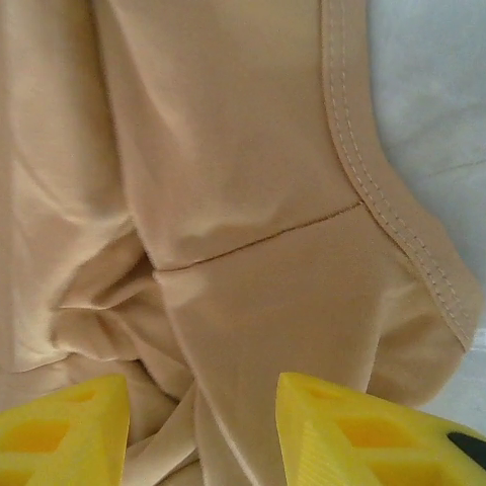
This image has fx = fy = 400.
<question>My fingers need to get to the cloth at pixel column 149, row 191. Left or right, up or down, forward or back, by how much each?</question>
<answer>Getting the fingertips onto the cloth at pixel column 149, row 191 requires moving 1.4 cm to the left, 3.7 cm up and 3.6 cm forward.</answer>
